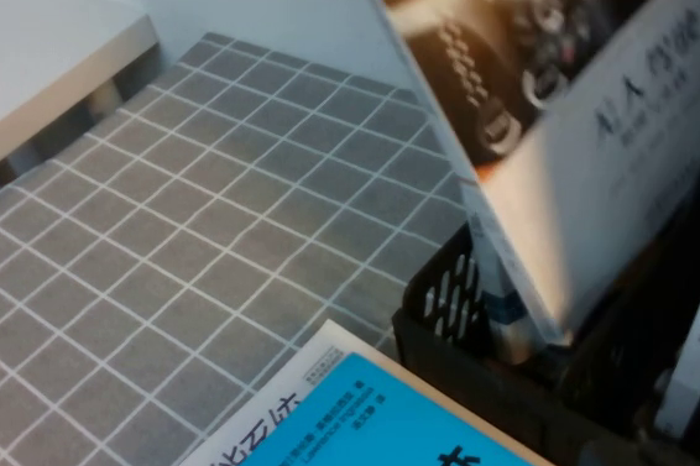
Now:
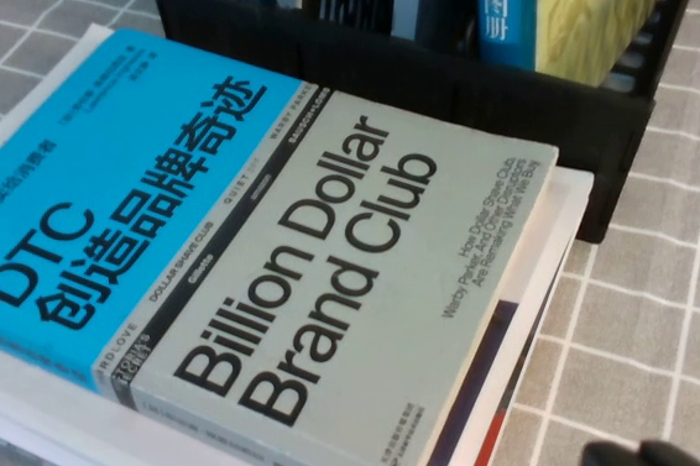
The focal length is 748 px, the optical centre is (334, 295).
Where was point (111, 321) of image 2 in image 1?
out of view
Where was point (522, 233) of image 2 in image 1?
out of view
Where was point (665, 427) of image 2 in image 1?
out of view
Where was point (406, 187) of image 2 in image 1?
out of view
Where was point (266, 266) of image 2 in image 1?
out of view
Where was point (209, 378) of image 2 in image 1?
out of view
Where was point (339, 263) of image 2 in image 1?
out of view
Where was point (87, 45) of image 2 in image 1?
[320, 344]
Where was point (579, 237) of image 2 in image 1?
out of view
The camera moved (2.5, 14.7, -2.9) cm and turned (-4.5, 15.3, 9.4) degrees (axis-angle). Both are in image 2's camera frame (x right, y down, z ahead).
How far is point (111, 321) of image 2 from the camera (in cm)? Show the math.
Match in image 1: out of view, so can't triangulate
Estimated depth ≈ 29.4 cm
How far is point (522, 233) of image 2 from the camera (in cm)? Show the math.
Match in image 1: out of view, so can't triangulate
Estimated depth ≈ 31.3 cm
